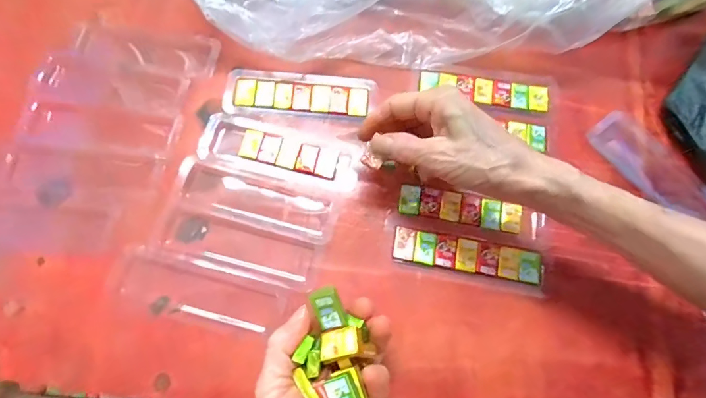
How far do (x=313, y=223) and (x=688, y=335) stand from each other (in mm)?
309

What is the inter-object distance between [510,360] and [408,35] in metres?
0.304

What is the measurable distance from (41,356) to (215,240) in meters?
0.153

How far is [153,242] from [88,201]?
0.069m

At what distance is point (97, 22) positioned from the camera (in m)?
0.389

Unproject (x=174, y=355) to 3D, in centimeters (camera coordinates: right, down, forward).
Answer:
(-13.5, 11.8, 29.8)

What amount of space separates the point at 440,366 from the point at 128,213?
11.03 inches

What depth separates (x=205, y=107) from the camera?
1.169 ft

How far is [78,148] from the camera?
13.62 inches

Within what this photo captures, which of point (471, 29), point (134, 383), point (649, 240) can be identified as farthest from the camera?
point (471, 29)

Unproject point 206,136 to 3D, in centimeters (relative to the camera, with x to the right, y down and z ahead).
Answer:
(-12.9, -5.5, 34.7)

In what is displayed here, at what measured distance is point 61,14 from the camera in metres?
0.395

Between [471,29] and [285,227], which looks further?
[471,29]

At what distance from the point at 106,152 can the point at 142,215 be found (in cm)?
7.1

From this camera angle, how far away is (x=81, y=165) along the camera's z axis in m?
0.341

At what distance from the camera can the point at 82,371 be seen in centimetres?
30.1

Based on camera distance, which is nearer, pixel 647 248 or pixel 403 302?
pixel 647 248

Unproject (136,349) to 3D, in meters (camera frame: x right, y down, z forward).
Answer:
(-0.166, 0.115, 0.302)

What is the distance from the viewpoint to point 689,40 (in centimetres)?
41.0

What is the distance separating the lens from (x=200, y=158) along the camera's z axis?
342 mm

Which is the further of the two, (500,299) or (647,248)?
(500,299)

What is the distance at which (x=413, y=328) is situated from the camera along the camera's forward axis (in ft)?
1.007

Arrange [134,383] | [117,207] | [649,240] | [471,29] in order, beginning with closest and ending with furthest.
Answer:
[649,240]
[134,383]
[117,207]
[471,29]
